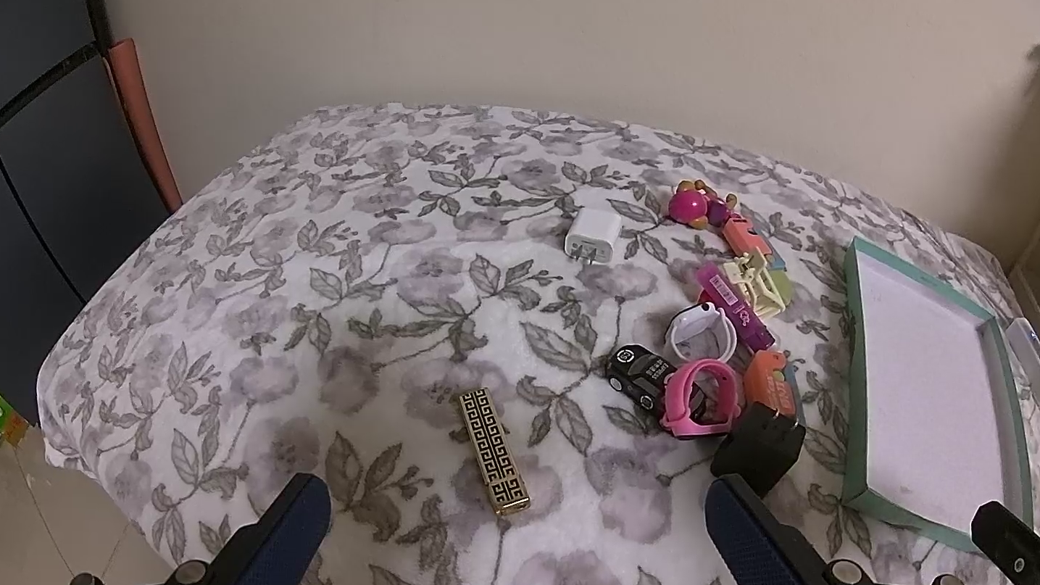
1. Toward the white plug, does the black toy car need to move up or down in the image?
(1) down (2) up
(2) up
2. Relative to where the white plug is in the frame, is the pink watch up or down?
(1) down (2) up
(1) down
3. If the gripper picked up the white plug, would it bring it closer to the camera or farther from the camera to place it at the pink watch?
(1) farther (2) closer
(2) closer
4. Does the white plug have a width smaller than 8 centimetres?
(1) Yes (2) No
(1) Yes
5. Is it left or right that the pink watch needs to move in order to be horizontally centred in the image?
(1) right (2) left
(2) left
